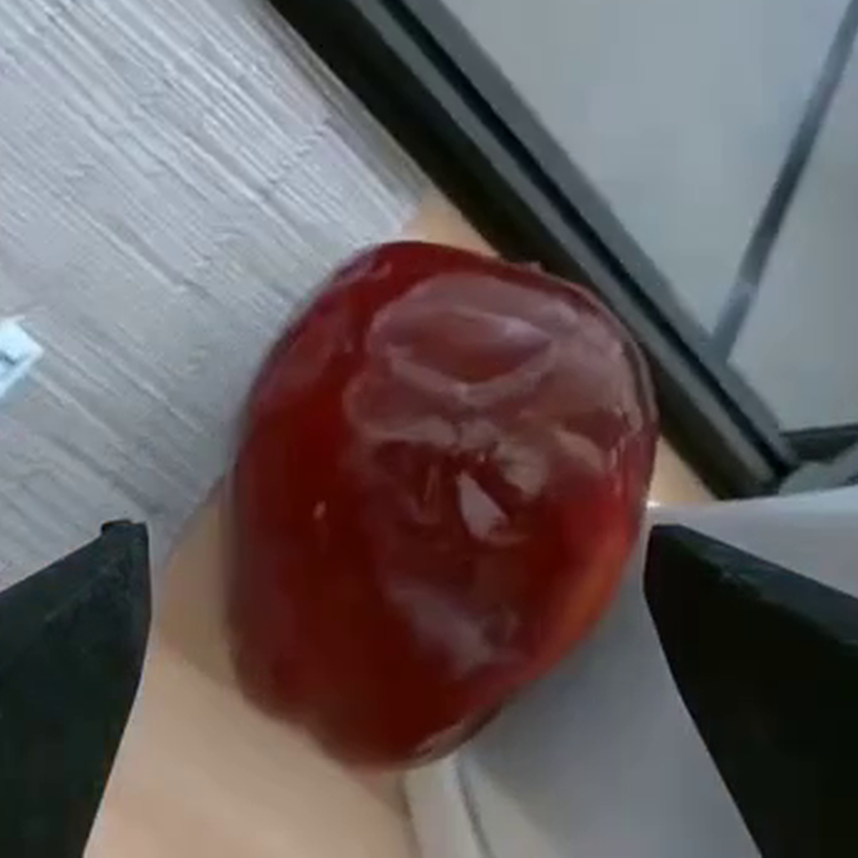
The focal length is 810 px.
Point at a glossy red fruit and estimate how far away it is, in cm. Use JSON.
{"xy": [450, 447], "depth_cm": 13.7}
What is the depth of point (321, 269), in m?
0.187
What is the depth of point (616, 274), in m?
0.219
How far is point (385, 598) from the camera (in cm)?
13.9
